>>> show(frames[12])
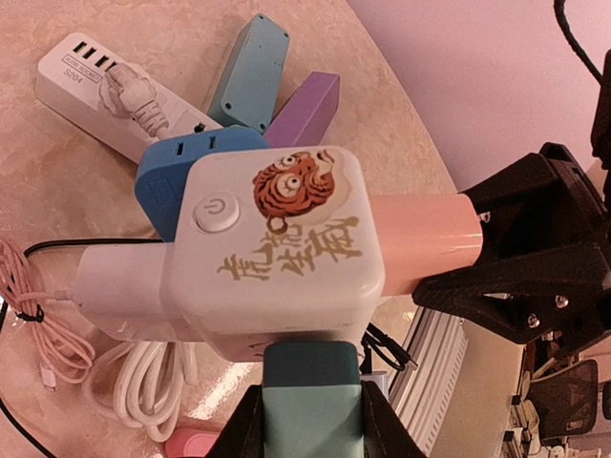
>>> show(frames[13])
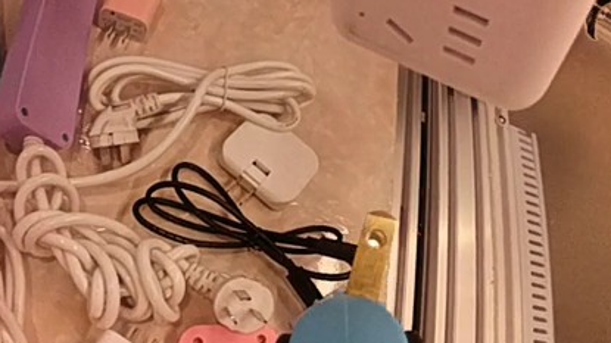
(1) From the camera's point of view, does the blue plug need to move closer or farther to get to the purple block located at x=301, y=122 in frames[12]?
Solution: Farther.
